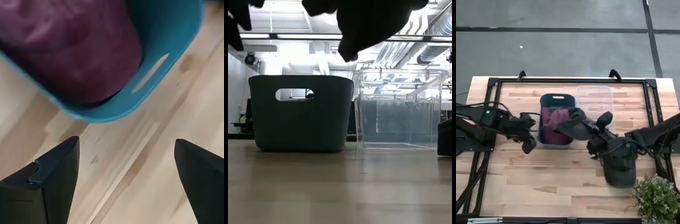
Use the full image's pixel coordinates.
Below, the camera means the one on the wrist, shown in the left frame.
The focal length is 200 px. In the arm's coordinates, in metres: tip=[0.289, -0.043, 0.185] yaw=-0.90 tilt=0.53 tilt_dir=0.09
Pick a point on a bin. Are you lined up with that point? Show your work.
Bin: pixel (50, 43)
Where the gripper would land: (83, 139)
Offset right in the picture ≈ -0.047 m
Offset up in the picture ≈ 0.096 m
Picture right, in the arm's axes = (cos(yaw), sin(yaw)) = (cos(-0.90), sin(-0.90)) = (0.622, -0.783)
Picture up, in the arm's axes = (-sin(yaw), cos(yaw)) = (0.783, 0.622)
Move = offset right * picture right + offset up * picture up = -0.047 * (0.622, -0.783) + 0.096 * (0.783, 0.622) = (0.046, 0.097) m
Goal = tip + move = (0.289, -0.043) + (0.046, 0.097) = (0.335, 0.054) m
Length of the move = sqrt(0.046^2 + 0.097^2) = 0.107 m
Lined up (within 0.02 m)? 0.107 >= 0.02, so no
